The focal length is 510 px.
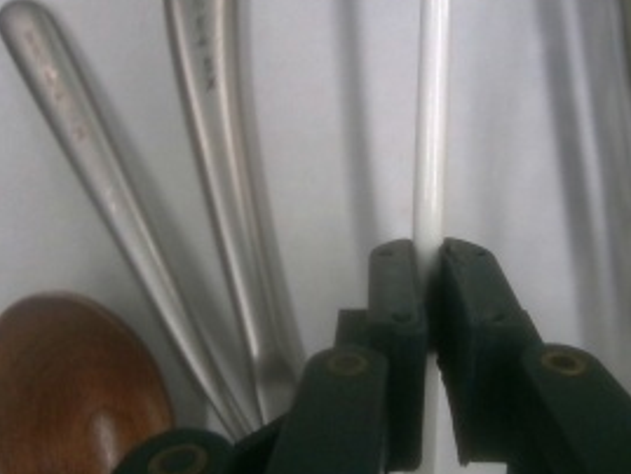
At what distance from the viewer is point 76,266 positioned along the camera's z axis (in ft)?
0.452

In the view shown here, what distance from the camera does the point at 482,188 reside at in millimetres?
135

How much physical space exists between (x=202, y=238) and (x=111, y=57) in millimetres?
51

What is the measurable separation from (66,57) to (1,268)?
0.181 feet

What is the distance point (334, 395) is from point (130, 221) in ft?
0.300

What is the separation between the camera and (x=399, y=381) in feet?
0.233

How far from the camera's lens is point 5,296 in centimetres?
13.9

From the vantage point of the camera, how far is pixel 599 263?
13.4cm

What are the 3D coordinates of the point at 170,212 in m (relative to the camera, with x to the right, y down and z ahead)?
(-0.037, -0.006, 0.137)

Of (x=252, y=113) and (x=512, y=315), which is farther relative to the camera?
(x=252, y=113)

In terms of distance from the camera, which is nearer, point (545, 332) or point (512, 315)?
point (512, 315)

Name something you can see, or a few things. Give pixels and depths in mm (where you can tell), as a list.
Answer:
- slim white plastic chopstick (430, 116)
- reddish-brown wooden spoon (73, 397): 118 mm

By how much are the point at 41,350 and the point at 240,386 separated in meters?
0.046

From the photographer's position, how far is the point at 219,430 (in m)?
0.138

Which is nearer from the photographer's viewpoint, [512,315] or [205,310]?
[512,315]

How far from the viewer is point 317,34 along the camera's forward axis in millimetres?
135

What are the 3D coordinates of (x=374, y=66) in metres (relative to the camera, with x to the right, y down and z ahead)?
(0.016, -0.045, 0.135)

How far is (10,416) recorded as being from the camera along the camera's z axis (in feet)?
0.386
